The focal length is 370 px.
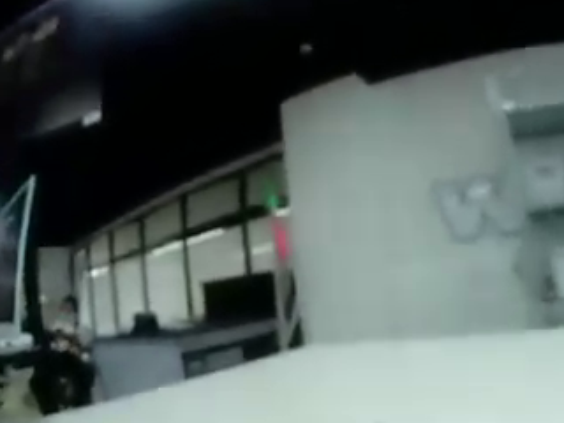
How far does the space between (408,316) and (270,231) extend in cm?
176.2

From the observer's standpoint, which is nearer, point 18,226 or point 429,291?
point 18,226

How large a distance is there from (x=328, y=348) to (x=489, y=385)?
666 mm

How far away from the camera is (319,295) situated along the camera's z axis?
9.417 ft

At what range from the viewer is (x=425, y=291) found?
2499 mm

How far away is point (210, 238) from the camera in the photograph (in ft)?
14.045

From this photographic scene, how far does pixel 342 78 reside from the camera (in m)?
3.085

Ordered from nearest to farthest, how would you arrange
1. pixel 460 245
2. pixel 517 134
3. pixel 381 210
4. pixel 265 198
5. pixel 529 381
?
pixel 529 381 < pixel 517 134 < pixel 460 245 < pixel 381 210 < pixel 265 198

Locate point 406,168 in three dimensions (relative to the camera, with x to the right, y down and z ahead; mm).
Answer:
(924, -349, 2711)

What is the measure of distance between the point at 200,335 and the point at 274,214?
185.9cm

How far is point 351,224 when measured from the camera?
2.846 m

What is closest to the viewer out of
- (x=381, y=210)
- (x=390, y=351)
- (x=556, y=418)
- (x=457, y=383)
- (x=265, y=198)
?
(x=556, y=418)

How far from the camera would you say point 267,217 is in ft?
12.771

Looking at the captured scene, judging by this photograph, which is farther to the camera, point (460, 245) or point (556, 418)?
point (460, 245)

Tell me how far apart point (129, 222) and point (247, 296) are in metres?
2.990

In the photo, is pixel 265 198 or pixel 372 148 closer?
pixel 372 148

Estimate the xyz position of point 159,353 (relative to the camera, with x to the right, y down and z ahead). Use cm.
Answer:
(-77.2, 83.3, 208.5)

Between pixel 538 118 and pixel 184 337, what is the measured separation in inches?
99.98

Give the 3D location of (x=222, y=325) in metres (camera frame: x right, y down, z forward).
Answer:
(-0.423, 0.781, 2.506)

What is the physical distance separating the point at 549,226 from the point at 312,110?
2090 mm

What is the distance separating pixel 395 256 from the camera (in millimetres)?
2652

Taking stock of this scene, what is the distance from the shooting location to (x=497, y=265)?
2257 mm

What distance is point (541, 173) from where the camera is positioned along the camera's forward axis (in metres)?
1.786
